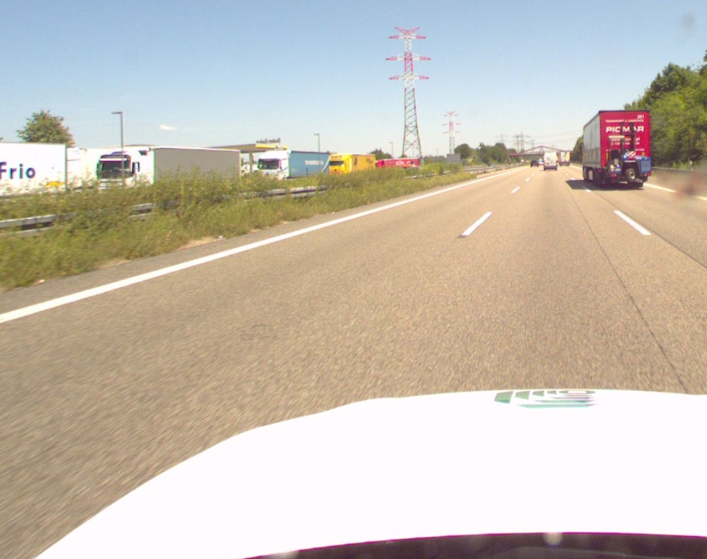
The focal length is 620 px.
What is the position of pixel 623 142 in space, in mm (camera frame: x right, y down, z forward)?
(12902, -6246, 27690)

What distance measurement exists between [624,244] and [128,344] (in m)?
7.66

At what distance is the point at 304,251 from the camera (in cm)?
1154

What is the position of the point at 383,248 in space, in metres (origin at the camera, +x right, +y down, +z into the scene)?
(0.58, -0.53, 11.46)

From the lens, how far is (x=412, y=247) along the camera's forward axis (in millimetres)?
11319

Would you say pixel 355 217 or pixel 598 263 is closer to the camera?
pixel 598 263

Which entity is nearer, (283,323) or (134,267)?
(283,323)

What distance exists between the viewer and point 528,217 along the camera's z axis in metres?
16.2

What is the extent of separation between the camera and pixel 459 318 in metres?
6.17

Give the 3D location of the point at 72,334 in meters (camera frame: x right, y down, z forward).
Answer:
(-2.40, 0.41, 6.87)

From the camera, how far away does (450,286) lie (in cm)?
777

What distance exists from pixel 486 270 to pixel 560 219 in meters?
7.46

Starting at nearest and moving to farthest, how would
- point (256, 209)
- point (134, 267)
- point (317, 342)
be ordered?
point (317, 342), point (134, 267), point (256, 209)

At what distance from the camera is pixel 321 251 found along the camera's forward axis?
11.6 meters

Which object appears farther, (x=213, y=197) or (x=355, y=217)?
(x=355, y=217)

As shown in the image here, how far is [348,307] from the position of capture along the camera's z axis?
23.1 feet

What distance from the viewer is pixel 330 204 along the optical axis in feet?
67.7

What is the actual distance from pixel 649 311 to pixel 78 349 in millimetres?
5085

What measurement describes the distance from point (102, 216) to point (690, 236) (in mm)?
10742

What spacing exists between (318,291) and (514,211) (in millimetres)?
11565

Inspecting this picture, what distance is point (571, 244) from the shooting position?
34.9 ft

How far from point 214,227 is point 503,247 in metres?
7.01

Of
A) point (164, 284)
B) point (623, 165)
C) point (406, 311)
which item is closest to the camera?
point (406, 311)
